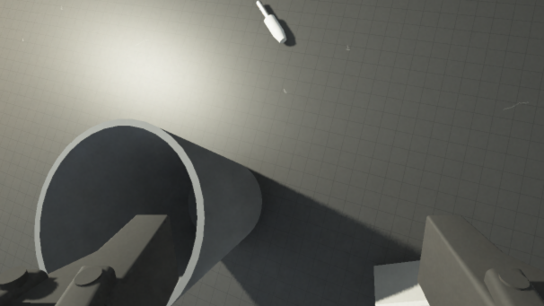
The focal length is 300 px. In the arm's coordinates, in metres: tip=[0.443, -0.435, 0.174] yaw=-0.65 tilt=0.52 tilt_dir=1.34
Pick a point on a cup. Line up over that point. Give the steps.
Cup: pixel (144, 183)
Where the gripper would land: (338, 208)
Gap right in the picture ~ -0.112 m
Gap up in the picture ~ 0.017 m
Picture right, in the arm's axes = (cos(yaw), sin(yaw)) = (cos(-0.65), sin(-0.65)) = (0.796, -0.605)
Picture up, in the arm's axes = (-sin(yaw), cos(yaw)) = (0.605, 0.796)
Move = gap right * picture right + gap up * picture up = -0.112 * (0.796, -0.605) + 0.017 * (0.605, 0.796) = (-0.079, 0.081) m
Goal = tip + move = (0.443, -0.435) + (-0.079, 0.081) = (0.364, -0.354) m
Length of the move = sqrt((-0.079)**2 + 0.081**2) = 0.113 m
Already lined up (within 0.02 m)? 0.113 >= 0.02, so no
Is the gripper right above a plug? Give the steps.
Plug: pixel (272, 23)
Where the gripper would land: (338, 208)
Gap right in the picture ~ -0.043 m
Gap up in the picture ~ 0.131 m
Picture right, in the arm's axes = (cos(yaw), sin(yaw)) = (cos(-0.65), sin(-0.65)) = (0.796, -0.605)
Picture up, in the arm's axes = (-sin(yaw), cos(yaw)) = (0.605, 0.796)
Move = gap right * picture right + gap up * picture up = -0.043 * (0.796, -0.605) + 0.131 * (0.605, 0.796) = (0.045, 0.130) m
Goal = tip + move = (0.443, -0.435) + (0.045, 0.130) = (0.488, -0.305) m
Length of the move = sqrt(0.045**2 + 0.130**2) = 0.138 m
Lined up (within 0.02 m)? 0.138 >= 0.02, so no
